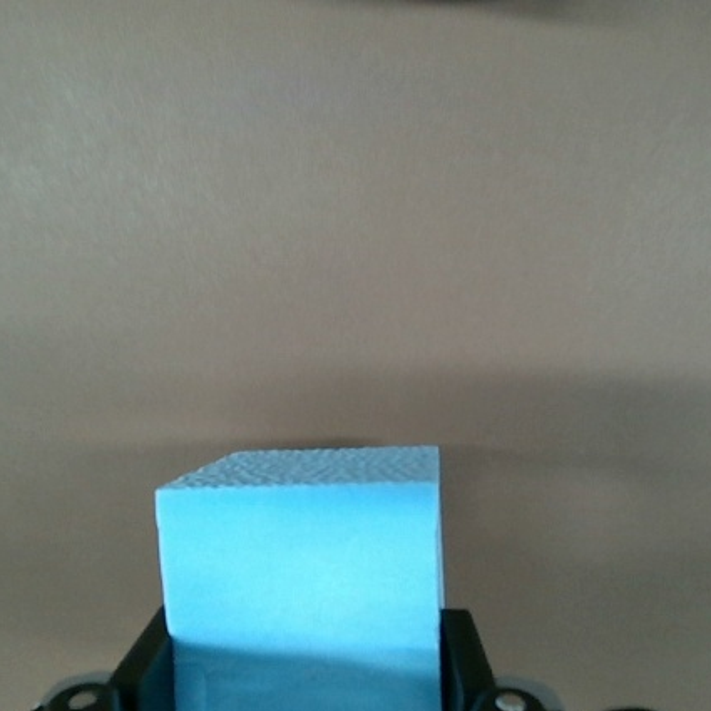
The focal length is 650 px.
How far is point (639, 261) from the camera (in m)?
0.198
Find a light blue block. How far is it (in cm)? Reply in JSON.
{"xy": [303, 576], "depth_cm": 12.4}
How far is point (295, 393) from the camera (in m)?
0.206
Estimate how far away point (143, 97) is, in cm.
18.9
